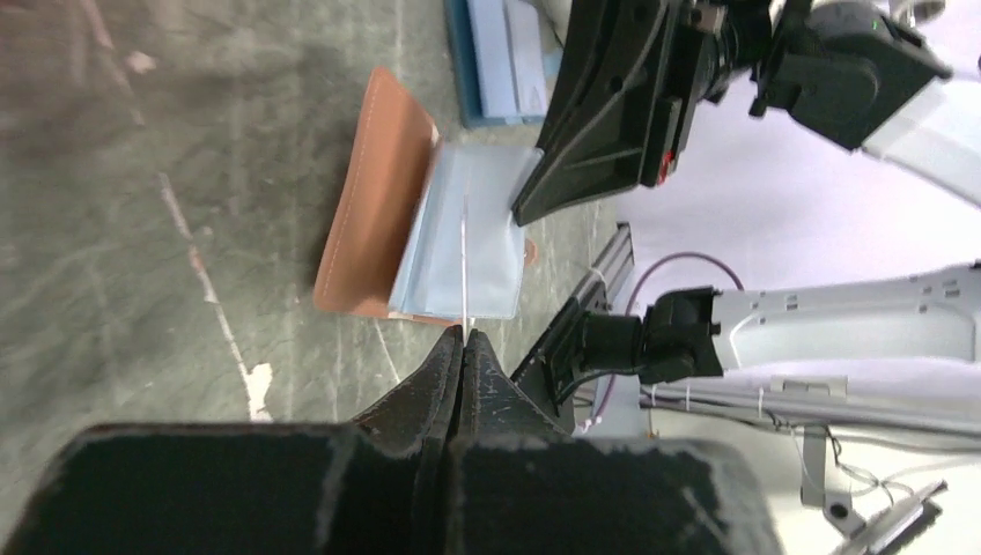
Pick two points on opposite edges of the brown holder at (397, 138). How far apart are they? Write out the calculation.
Physical size ≈ 10.7 cm
Edges: (383, 317), (408, 93)
Size in the image = √((408 - 383)² + (317 - 93)²) = 225 px
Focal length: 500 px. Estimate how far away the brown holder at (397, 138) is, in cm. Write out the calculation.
Depth = focal length · physical size / size in the image = 500 · 10.7 / 225 = 23.8 cm
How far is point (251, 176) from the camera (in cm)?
20.7
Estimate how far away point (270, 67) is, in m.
0.215
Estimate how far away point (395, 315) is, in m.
0.275
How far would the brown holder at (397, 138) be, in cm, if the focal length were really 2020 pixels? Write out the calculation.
Depth = focal length · physical size / size in the image = 2020 · 10.7 / 225 = 96.1 cm
